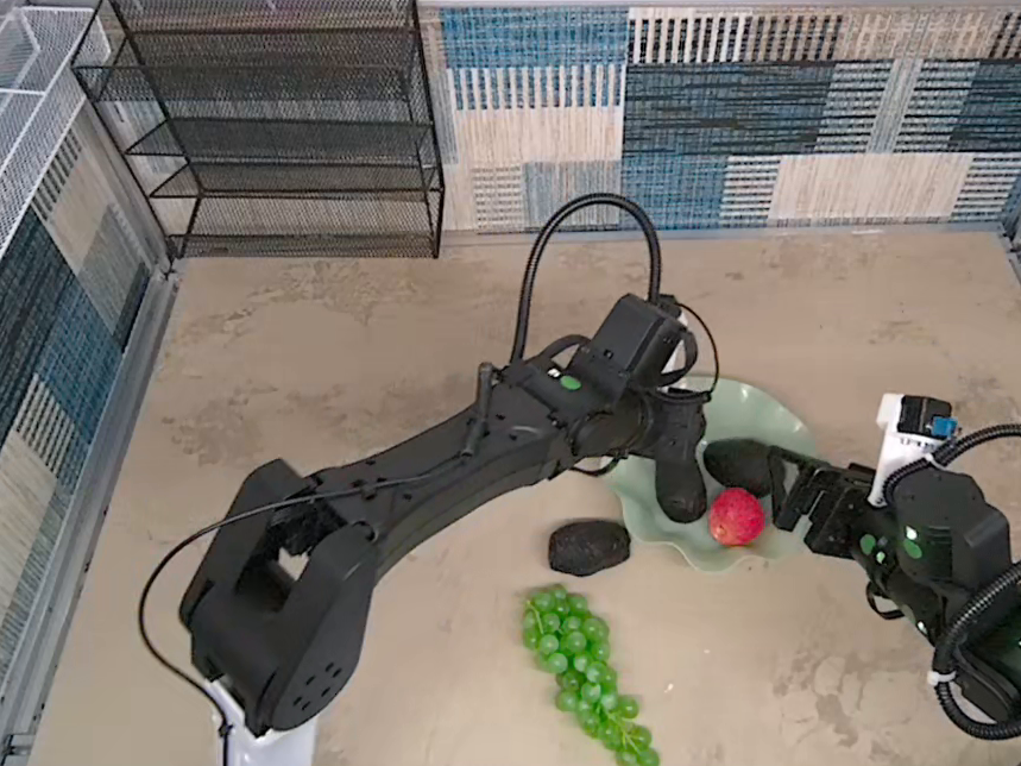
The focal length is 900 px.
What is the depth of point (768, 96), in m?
1.119
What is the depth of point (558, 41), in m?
1.049
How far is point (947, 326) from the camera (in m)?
1.142
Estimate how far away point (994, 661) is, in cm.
58.1
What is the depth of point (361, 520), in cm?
50.4
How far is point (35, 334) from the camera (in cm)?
98.5
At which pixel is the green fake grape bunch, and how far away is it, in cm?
(566, 635), 83.9 cm
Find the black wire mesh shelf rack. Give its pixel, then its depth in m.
(256, 121), 1.123 m
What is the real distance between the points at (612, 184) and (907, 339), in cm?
42.9
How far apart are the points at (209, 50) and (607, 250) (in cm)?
55.4
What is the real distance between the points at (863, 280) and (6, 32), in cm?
102.3
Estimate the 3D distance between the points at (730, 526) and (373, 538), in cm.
50.1
